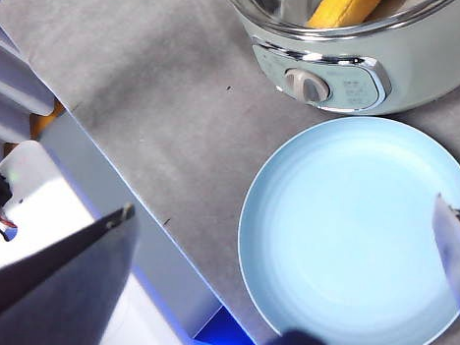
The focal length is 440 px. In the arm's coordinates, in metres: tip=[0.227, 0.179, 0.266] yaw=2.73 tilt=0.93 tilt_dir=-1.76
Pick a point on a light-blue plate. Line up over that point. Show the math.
Light-blue plate: pixel (341, 260)
Going straight down, the gripper lands at: (375, 321)
Error right in the picture ~ -0.024 m
Error up in the picture ~ 0.047 m
Picture right, in the arm's axes = (cos(yaw), sin(yaw)) = (cos(2.73), sin(2.73)) = (-0.916, 0.400)
Picture up, in the arm's axes = (-sin(yaw), cos(yaw)) = (-0.400, -0.916)
Move = error right * picture right + error up * picture up = -0.024 * (-0.916, 0.400) + 0.047 * (-0.400, -0.916) = (0.003, -0.053) m
New position = tip + move = (0.227, 0.179) + (0.003, -0.053) = (0.230, 0.126) m
Length of the move = sqrt(0.003**2 + (-0.053)**2) = 0.053 m
Lined up before moving (within 0.02 m)? 0.053 >= 0.02, so no
